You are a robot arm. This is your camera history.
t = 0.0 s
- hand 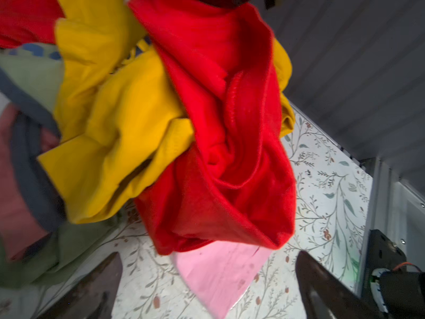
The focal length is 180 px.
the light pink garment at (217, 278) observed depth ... 0.22 m
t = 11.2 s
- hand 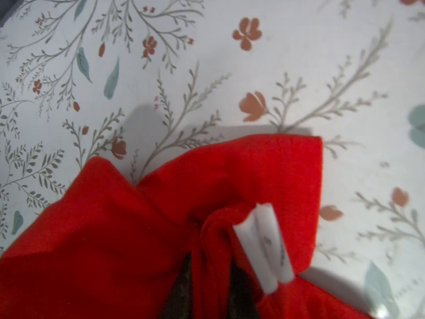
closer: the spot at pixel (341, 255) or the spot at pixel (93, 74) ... the spot at pixel (341, 255)
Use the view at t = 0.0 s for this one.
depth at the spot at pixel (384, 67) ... 0.38 m
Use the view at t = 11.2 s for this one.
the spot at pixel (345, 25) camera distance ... 0.09 m
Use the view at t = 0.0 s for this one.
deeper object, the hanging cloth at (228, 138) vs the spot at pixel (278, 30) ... the spot at pixel (278, 30)
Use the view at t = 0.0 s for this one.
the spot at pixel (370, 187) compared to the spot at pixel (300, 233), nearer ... the spot at pixel (300, 233)
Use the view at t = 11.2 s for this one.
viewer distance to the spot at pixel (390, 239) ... 0.08 m
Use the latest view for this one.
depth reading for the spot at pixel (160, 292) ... 0.10 m
